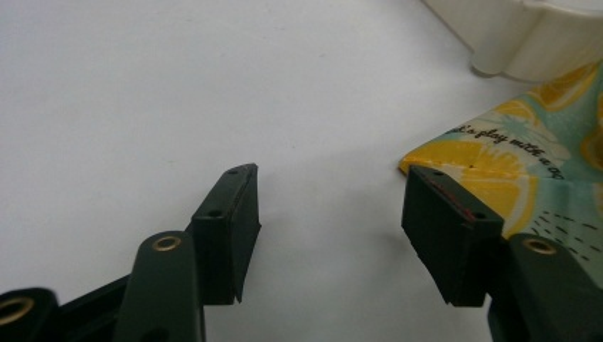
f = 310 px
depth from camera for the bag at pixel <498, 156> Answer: Approximately 10.8 centimeters.
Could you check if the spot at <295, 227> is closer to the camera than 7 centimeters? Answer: no
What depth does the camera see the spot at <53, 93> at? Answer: Estimated at 14.5 centimeters.
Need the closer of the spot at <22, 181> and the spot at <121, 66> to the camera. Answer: The spot at <22, 181> sits closer.
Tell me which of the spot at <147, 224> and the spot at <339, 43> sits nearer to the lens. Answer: It's the spot at <147, 224>.
